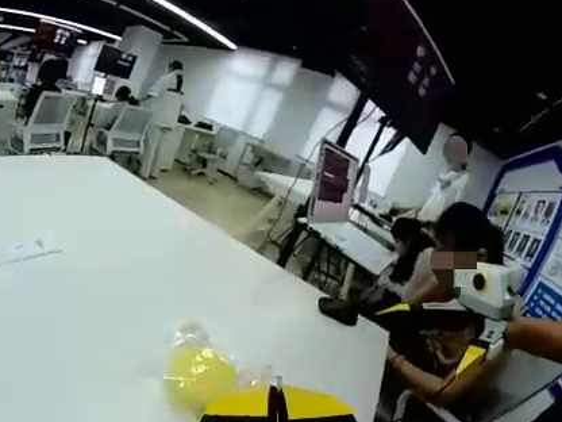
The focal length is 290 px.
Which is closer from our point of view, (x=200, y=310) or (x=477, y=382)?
(x=200, y=310)

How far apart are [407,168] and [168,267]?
4482mm

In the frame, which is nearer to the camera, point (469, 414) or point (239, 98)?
point (469, 414)

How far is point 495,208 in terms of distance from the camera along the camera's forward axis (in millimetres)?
3130

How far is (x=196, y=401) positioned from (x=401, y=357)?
2.230ft

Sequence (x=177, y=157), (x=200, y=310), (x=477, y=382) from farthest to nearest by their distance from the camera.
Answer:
(x=177, y=157) > (x=477, y=382) > (x=200, y=310)

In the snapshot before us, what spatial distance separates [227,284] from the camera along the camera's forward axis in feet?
1.751

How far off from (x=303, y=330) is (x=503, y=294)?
35.1 cm

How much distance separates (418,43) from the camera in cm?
69.7

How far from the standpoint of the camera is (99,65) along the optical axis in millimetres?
2546

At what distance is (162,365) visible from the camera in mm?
289

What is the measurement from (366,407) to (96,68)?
374.2 centimetres

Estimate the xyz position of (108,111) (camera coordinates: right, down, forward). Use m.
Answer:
(-1.818, -1.134, 2.547)

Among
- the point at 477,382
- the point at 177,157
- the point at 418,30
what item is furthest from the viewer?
the point at 177,157

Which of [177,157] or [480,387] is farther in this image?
[177,157]

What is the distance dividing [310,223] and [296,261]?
215.0 centimetres

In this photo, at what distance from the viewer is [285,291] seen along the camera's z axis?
60.8cm

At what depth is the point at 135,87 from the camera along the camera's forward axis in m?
5.611

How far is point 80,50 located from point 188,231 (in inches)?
304.57

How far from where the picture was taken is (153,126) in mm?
3151

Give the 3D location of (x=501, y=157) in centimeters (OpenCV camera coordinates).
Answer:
(349.2, -99.8, 351.3)

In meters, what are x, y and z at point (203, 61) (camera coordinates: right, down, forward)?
(-1.648, -3.315, 5.498)

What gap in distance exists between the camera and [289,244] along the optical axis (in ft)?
3.259
